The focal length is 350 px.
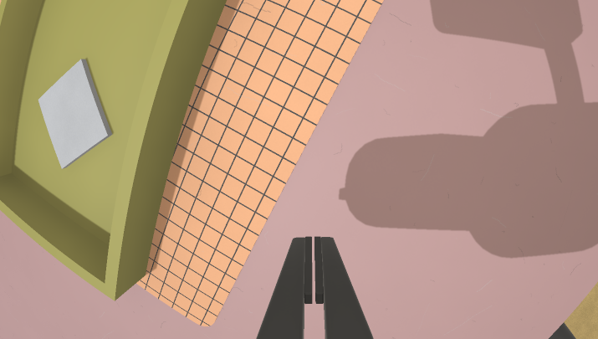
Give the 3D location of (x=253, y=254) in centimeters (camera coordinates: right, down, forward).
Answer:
(-2.4, 4.4, 17.5)

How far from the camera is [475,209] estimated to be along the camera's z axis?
0.15 m

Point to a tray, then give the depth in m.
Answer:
(117, 60), 0.165 m

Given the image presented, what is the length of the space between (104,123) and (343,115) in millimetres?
128

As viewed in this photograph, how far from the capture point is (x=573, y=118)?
13.0 centimetres

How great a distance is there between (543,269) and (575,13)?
0.13m

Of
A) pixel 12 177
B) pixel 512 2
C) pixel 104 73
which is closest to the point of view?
pixel 512 2

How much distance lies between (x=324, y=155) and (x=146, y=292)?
0.14m

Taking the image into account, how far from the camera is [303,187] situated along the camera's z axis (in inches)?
6.41

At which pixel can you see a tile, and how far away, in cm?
(74, 115), 17.3 cm

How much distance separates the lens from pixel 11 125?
7.36 inches

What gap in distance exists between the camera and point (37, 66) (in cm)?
17.8

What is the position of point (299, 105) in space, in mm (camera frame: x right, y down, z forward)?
(0, -29, 155)

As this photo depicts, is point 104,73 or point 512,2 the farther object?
point 104,73

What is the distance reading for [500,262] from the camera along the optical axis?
15.1 cm

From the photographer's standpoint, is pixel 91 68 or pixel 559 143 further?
pixel 91 68

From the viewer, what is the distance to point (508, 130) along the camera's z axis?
13.9cm

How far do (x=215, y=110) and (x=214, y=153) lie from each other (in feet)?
0.07

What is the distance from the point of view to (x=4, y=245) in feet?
0.74
